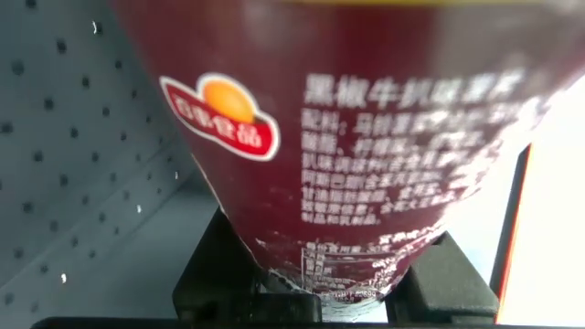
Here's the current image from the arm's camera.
### Please tell me the depth of the surface at column 497, row 277 as seen from the camera.
(a) 6.0 cm (b) 11.6 cm (c) 44.0 cm (d) 22.6 cm
d

### Find the distance between the surface at column 463, row 228 and the camera.
(a) 7.8 cm (b) 11.5 cm (c) 17.0 cm (d) 25.2 cm
d

### If you measured straight from the surface at column 463, row 228 to the surface at column 497, row 277 with a ruler, what would you get?
(a) 4.3 cm (b) 2.2 cm
a

